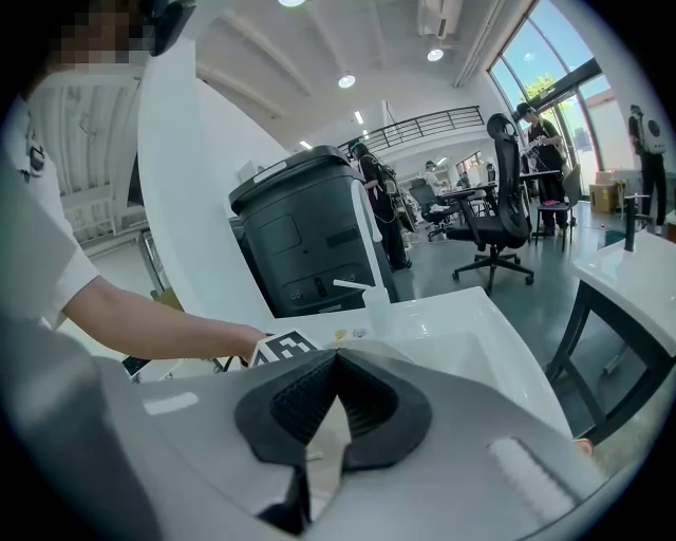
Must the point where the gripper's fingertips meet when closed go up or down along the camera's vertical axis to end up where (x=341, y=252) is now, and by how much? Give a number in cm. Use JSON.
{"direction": "up", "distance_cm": 12.4}

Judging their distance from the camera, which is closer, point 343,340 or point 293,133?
point 343,340

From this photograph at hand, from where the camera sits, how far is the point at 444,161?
4211mm

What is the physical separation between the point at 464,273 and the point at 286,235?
1538 millimetres

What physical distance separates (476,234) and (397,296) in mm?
771

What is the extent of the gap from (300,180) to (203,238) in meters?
0.385

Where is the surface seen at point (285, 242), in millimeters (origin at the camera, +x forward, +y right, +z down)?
(573, -199, -108)

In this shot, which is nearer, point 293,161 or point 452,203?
point 293,161

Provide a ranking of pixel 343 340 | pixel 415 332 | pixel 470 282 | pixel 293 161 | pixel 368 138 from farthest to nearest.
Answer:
pixel 368 138 > pixel 470 282 > pixel 293 161 > pixel 343 340 > pixel 415 332

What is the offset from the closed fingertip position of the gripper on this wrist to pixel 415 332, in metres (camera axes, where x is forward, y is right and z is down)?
(0.217, 0.178, 0.083)

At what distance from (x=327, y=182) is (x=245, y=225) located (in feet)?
1.225

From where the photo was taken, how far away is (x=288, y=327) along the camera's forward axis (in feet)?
1.678

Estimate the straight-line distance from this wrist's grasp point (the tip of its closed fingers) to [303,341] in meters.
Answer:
0.112

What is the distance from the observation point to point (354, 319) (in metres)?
0.441

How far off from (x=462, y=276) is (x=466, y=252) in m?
0.646

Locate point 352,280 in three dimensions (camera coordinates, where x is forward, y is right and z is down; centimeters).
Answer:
(60.0, 5.0, 3.5)

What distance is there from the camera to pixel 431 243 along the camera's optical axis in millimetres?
2450

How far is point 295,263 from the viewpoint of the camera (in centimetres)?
59.5

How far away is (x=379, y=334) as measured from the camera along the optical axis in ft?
1.159

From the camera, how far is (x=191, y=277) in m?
0.381

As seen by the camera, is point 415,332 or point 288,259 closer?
point 415,332

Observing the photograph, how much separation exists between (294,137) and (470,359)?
22.040 ft

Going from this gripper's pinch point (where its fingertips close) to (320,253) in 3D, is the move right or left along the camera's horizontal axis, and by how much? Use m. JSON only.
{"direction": "left", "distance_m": 0.060}

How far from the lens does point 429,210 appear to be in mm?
2409

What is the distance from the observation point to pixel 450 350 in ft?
0.886

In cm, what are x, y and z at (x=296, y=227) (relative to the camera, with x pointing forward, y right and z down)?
(55.4, -15.4, -15.8)

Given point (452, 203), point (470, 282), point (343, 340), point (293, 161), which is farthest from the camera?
point (452, 203)
